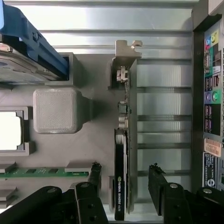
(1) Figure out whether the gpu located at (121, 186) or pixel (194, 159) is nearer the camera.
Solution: the gpu located at (121, 186)
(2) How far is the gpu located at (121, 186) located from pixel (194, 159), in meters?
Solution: approx. 0.121m
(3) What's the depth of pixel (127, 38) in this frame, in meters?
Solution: approx. 0.258m
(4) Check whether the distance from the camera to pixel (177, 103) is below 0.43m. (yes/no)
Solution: yes
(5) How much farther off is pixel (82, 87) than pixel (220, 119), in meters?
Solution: approx. 0.052m
